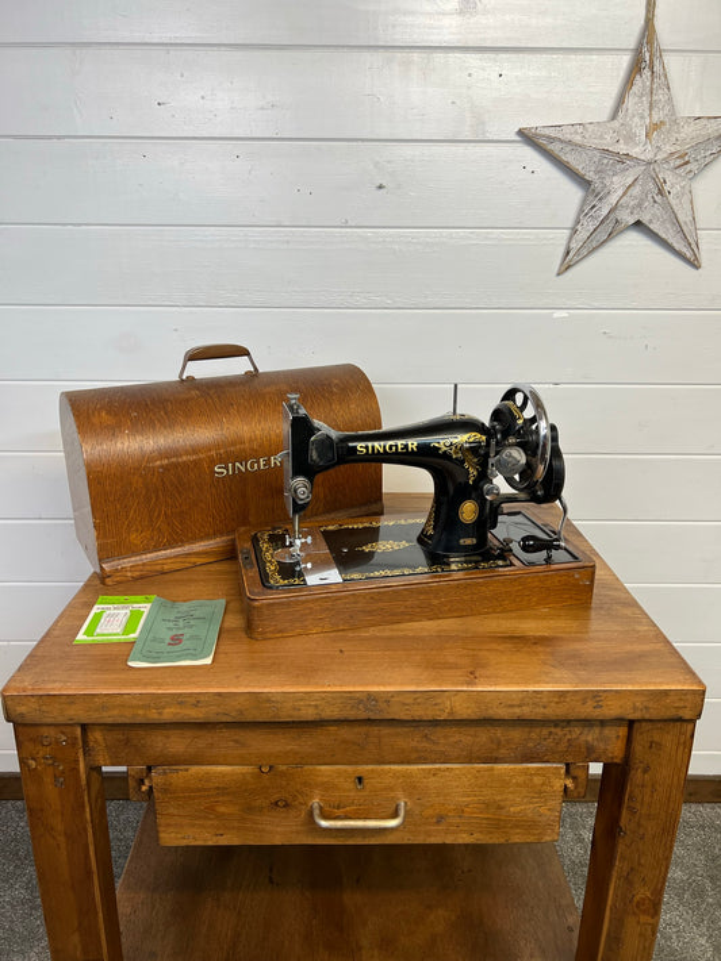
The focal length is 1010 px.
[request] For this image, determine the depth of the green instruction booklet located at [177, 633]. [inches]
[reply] 49.2 in
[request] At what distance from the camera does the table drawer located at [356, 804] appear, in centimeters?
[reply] 121.1 cm
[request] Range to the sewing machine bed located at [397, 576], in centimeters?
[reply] 128.8 cm
